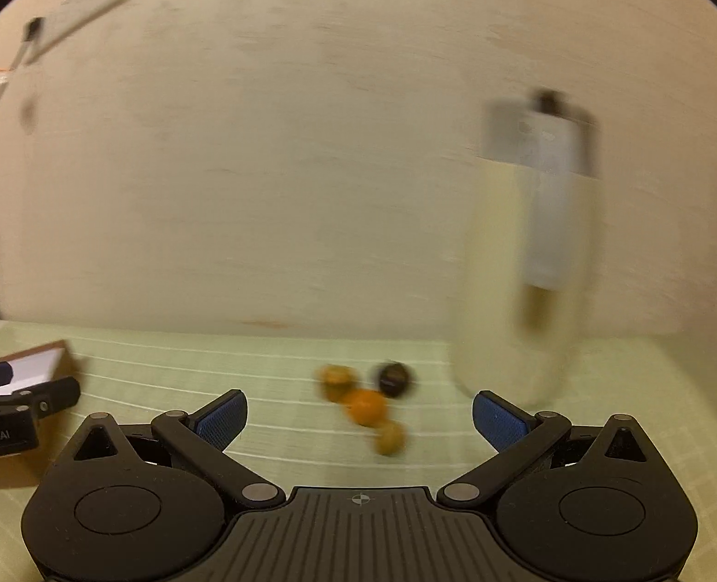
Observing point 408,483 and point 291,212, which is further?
point 291,212

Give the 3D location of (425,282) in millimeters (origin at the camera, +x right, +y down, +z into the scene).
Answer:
(75, -10, 383)

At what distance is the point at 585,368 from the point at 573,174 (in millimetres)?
258

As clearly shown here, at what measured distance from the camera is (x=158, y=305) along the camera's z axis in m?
0.43

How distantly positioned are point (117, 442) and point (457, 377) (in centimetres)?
30.8

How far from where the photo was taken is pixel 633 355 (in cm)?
32.9

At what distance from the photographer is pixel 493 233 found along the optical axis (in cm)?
24.5

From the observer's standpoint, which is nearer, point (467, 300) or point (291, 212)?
point (467, 300)

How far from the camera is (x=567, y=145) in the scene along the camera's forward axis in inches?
6.36

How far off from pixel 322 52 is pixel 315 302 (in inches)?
11.15

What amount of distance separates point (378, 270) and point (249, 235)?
0.502 feet

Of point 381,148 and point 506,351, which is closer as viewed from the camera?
point 506,351

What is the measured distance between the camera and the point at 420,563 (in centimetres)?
3.8

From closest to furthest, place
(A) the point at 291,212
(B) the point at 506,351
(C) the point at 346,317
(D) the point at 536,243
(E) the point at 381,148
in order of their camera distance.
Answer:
1. (D) the point at 536,243
2. (B) the point at 506,351
3. (E) the point at 381,148
4. (A) the point at 291,212
5. (C) the point at 346,317

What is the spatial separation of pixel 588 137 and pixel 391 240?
22.9cm

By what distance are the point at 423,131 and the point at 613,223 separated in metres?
0.25

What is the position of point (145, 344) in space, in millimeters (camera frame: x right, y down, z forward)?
(-282, 67, 392)

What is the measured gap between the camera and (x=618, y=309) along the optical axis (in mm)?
367

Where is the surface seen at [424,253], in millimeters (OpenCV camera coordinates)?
(72, -42, 371)

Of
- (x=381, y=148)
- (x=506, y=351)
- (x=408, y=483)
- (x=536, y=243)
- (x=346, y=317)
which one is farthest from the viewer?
(x=346, y=317)

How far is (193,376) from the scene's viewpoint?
33.9 centimetres

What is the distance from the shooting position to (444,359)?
357 mm

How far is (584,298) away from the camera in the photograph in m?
0.23
